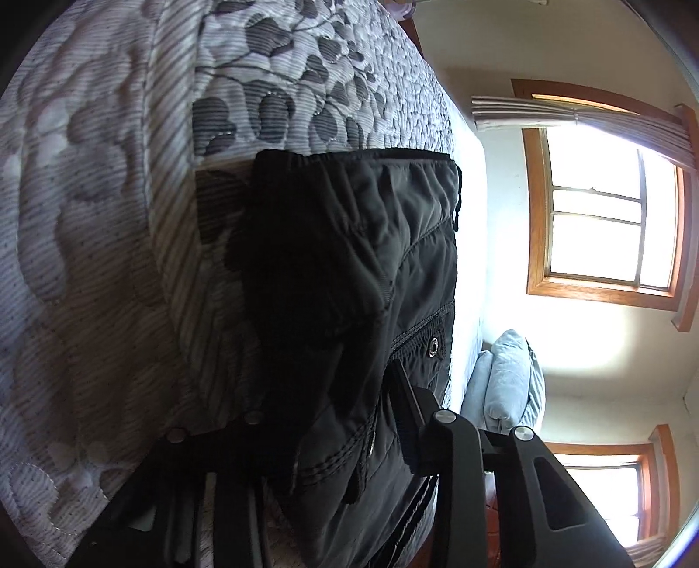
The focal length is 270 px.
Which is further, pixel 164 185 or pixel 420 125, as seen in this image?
pixel 420 125

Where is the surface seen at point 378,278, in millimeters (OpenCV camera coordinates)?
(9, -6, 84)

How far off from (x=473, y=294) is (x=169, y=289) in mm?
1110

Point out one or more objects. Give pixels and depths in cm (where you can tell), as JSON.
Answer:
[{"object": "quilted bed", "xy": [109, 219]}, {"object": "black pants", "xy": [371, 271], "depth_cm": 8.3}]

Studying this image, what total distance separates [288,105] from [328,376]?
0.138m

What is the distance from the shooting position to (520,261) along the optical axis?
5.758 feet

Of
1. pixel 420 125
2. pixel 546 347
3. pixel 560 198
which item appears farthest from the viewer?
pixel 546 347

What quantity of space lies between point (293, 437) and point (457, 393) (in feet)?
3.341

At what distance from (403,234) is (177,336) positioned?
4.06 inches

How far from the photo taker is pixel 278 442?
2.80 inches

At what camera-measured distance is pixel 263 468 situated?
67 millimetres

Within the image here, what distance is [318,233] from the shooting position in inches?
3.15

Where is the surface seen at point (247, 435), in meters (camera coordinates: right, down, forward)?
(-0.033, 0.045, 0.074)

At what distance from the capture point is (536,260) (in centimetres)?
169.6

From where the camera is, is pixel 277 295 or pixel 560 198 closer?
pixel 277 295

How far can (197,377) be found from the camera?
0.344ft

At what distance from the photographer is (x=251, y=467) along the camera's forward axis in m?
0.067

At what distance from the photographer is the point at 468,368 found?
1145 millimetres
